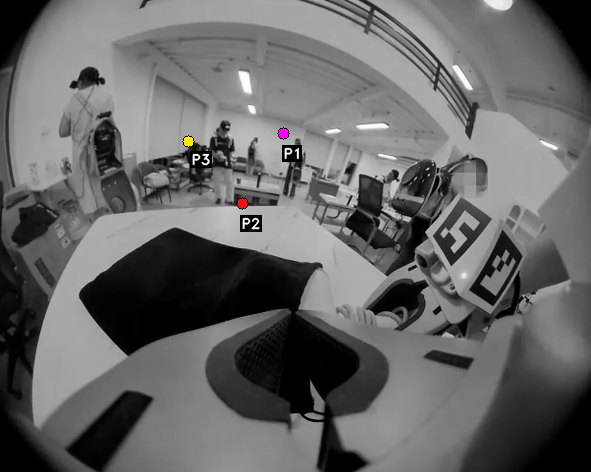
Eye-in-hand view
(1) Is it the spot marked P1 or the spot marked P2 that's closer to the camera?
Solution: the spot marked P2
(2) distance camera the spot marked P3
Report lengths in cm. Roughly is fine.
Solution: 351 cm
